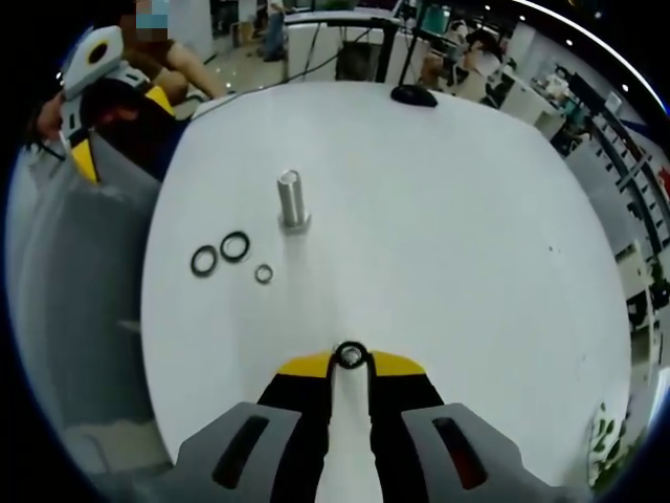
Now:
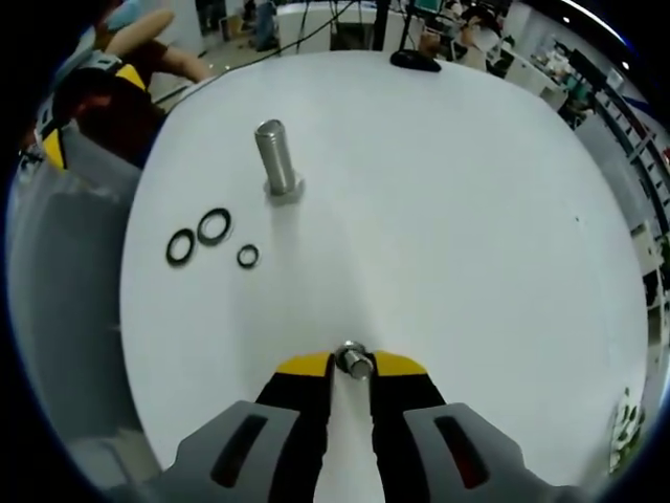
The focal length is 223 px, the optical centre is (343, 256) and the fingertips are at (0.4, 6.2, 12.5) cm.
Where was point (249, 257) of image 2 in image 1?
[265, 275]
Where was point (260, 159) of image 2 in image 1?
[278, 199]
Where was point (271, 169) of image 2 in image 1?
[287, 207]
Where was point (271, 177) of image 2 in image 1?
[286, 213]
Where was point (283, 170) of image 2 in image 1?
[296, 209]
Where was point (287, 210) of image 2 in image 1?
[297, 239]
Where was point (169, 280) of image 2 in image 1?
[191, 289]
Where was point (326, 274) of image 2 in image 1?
[326, 291]
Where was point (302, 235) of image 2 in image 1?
[309, 260]
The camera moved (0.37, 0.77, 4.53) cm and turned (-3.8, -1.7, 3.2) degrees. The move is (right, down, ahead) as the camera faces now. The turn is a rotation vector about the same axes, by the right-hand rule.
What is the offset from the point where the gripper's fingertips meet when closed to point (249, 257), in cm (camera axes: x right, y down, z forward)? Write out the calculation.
Same point in image 1: (265, 275)
Lens distortion: too large to triangulate
Depth by eye ≈ 15.3 cm
Right of the camera ≈ -6.9 cm
Down from the camera ≈ 0.1 cm
Offset = (right, down, depth) − fingertips = (-6.9, 0.1, 15.3) − (0.4, 6.2, 12.5) = (-7.3, -6.1, 2.8) cm
If I closed now, would that point be between the fingertips? no
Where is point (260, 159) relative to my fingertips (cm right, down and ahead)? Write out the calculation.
Same point in image 1: (278, 199)
Lens distortion: too large to triangulate
Depth by eye ≈ 18.9 cm
Right of the camera ≈ -8.0 cm
Down from the camera ≈ -9.3 cm
Offset = (right, down, depth) − fingertips = (-8.0, -9.3, 18.9) − (0.4, 6.2, 12.5) = (-8.4, -15.5, 6.4) cm
If I closed now, would that point be between the fingertips? no
